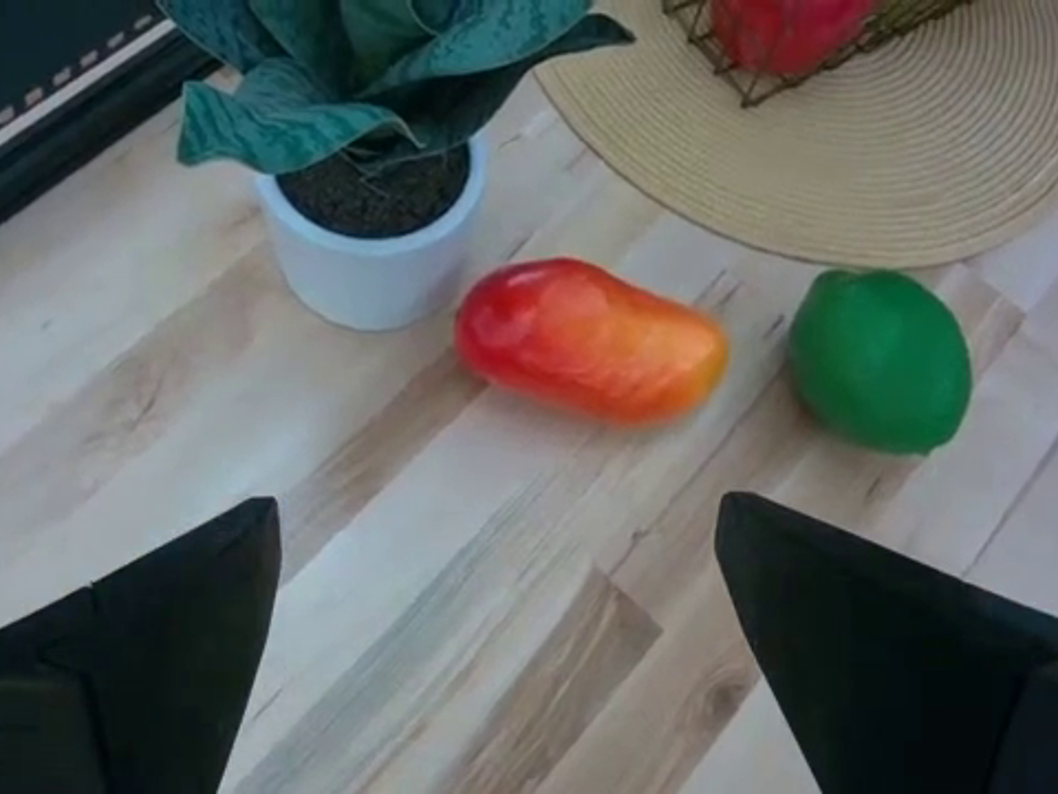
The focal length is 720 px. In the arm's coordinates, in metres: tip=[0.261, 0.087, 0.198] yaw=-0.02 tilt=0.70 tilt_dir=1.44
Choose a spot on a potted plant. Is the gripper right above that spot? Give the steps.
Potted plant: pixel (380, 78)
Where the gripper would land: (412, 616)
Error right in the picture: about -0.021 m
Error up in the picture: about 0.152 m
Picture right, in the arm's axes = (cos(yaw), sin(yaw)) = (cos(-0.02), sin(-0.02)) = (1.000, -0.020)
Picture up, in the arm's axes = (-sin(yaw), cos(yaw)) = (0.020, 1.000)
Move = error right * picture right + error up * picture up = -0.021 * (1.000, -0.020) + 0.152 * (0.020, 1.000) = (-0.018, 0.152) m
New position = tip + move = (0.261, 0.087) + (-0.018, 0.152) = (0.243, 0.239) m
Length of the move = sqrt((-0.018)^2 + 0.152^2) = 0.153 m
Lined up (within 0.02 m)? 0.153 >= 0.02, so no
